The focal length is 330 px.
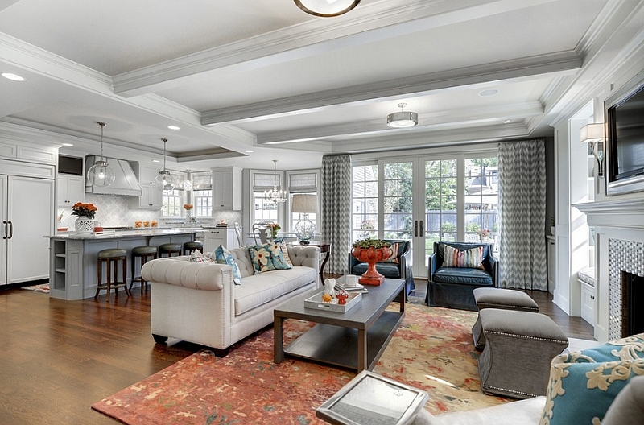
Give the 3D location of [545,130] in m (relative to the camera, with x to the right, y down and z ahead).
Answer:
(3.35, -1.23, 5.02)

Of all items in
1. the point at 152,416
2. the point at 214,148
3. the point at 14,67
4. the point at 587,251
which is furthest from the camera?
the point at 214,148

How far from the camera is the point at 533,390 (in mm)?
2146

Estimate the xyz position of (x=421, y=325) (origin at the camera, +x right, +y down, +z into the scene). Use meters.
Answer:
(1.06, 1.21, 3.57)

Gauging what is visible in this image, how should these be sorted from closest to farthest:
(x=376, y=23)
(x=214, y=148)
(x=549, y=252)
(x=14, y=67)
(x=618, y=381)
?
(x=618, y=381)
(x=376, y=23)
(x=14, y=67)
(x=549, y=252)
(x=214, y=148)

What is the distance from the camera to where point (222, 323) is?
2.76 meters

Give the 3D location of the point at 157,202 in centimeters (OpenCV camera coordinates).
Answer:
(-420, -26, 853)

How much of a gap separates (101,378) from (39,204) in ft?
16.2

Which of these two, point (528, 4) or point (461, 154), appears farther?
point (461, 154)

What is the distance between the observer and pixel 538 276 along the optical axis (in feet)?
17.6

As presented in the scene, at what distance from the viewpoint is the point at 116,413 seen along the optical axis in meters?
1.97

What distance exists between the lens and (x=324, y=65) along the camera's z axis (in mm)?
3283

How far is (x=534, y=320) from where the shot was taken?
89.4 inches

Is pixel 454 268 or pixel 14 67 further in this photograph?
pixel 454 268

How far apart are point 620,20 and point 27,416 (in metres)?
4.43

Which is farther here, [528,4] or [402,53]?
[402,53]

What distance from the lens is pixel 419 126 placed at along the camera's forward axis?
16.4 feet

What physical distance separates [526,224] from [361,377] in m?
5.28

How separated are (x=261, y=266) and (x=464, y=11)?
10.8 ft

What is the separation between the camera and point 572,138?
4113 millimetres

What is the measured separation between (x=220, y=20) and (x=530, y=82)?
3.25 meters

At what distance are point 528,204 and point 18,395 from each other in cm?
638

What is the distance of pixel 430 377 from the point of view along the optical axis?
2.43 m
